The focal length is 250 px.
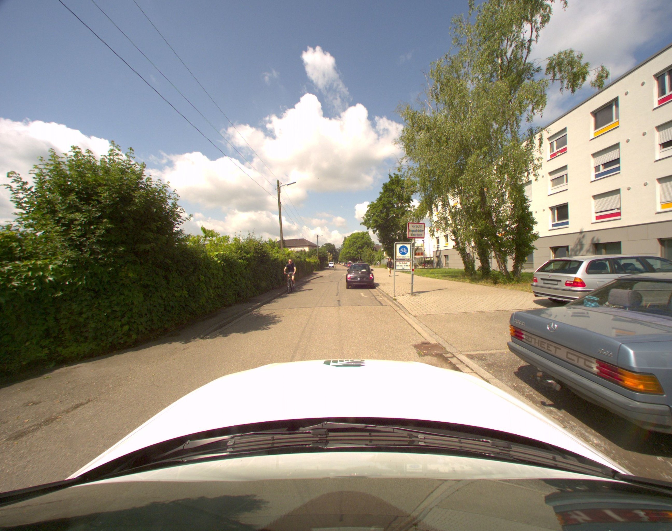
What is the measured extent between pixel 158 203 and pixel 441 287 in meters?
11.1

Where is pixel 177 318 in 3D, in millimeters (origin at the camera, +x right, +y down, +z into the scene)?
(-4019, 1325, 6194)

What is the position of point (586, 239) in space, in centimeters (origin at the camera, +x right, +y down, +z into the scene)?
(1719, -171, 1760)

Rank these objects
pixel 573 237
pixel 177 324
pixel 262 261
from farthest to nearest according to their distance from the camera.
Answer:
pixel 573 237 > pixel 262 261 > pixel 177 324

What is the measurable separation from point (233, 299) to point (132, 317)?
4.64m

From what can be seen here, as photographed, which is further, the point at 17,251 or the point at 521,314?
the point at 17,251

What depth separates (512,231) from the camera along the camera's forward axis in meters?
11.6

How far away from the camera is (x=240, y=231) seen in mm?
11481

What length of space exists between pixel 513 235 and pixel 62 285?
15626mm

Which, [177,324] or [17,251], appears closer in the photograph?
[17,251]

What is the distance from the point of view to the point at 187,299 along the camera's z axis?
22.0 ft

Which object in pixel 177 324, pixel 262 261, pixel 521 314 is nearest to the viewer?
pixel 521 314

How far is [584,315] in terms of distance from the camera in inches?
92.3

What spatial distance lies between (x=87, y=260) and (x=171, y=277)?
1864mm

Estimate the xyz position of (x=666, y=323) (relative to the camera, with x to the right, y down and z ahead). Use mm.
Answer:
(2537, 462, 1960)

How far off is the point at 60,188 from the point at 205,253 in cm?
349

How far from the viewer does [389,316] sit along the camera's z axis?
22.5 feet

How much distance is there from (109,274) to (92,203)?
126 cm

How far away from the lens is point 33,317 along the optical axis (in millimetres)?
3911

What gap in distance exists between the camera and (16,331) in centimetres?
383

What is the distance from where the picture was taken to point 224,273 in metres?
9.17

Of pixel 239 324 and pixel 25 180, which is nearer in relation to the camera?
pixel 25 180

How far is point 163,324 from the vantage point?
571cm
